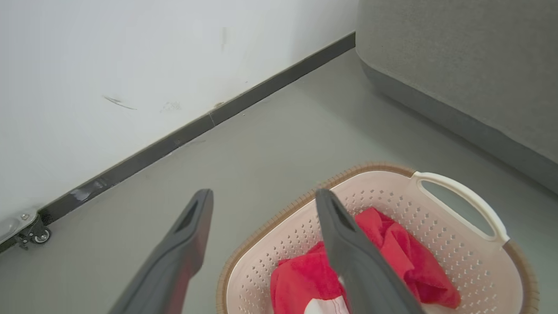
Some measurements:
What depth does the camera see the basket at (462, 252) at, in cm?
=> roughly 31 centimetres
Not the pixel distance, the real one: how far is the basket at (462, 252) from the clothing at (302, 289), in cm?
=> roughly 21 centimetres
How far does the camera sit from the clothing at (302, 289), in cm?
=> roughly 30 centimetres
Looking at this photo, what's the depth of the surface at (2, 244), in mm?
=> roughly 536 millimetres
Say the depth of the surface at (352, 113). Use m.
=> roughly 0.66 metres
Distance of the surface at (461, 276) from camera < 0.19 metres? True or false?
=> false
